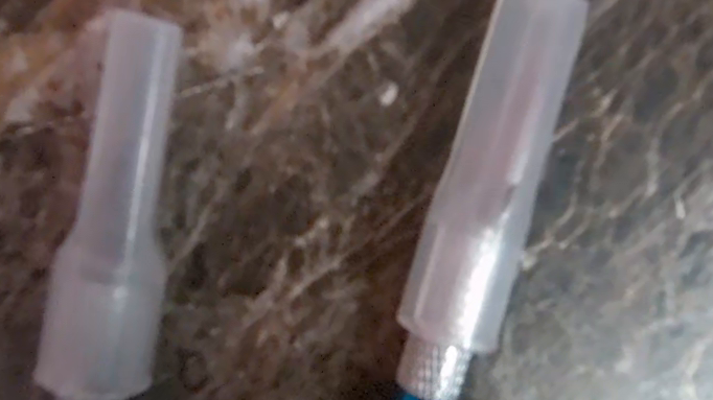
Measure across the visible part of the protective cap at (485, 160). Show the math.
True size: about 1.2 cm
Opposite edges: (451, 151), (540, 176)
Size in pixels = sqrt((540 - 451)^2 + (176 - 151)^2) = 92 px
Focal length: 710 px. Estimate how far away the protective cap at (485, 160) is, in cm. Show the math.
Depth = focal length * true size / size in pixels = 710 * 1.2 / 92 = 9.3 cm
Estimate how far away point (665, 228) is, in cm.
9.6
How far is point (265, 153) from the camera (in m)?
0.089
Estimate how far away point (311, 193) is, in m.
0.091
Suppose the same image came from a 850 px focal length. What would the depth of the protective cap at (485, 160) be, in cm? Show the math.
Depth = focal length * true size / size in pixels = 850 * 1.2 / 92 = 11.1 cm
